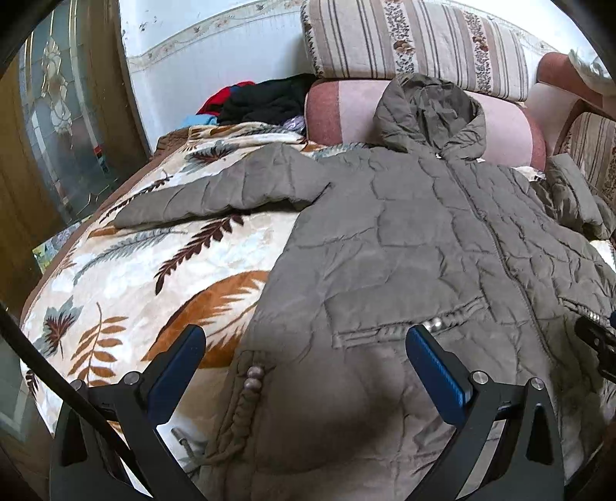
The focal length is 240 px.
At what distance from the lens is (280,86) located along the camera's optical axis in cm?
64.2

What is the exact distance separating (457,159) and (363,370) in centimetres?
46.5

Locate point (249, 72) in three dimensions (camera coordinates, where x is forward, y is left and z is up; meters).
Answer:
(0.702, 0.224, 0.726)

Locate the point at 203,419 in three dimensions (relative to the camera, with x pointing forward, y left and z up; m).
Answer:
(0.141, 0.080, -0.126)

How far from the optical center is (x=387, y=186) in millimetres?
318

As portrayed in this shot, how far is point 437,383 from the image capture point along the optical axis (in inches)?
2.77

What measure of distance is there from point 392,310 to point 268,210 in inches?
9.31

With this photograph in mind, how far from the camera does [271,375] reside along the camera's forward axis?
5.67 inches

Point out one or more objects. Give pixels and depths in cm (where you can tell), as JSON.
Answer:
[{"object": "olive quilted hooded jacket", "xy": [423, 246], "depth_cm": 22.2}, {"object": "glass-panelled door", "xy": [65, 127]}, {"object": "leaf-patterned blanket", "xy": [153, 269], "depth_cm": 26.9}, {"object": "pink bolster", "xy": [346, 108], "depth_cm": 53.4}]

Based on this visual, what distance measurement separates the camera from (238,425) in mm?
117

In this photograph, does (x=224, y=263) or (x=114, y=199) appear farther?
(x=114, y=199)

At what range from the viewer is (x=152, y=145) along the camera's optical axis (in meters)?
0.918

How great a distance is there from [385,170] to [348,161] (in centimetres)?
8.0

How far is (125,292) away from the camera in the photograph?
0.792 ft

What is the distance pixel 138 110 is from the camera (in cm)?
76.6

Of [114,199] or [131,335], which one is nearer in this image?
[131,335]

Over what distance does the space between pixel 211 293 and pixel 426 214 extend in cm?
26.5

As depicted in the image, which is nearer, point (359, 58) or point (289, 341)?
point (289, 341)
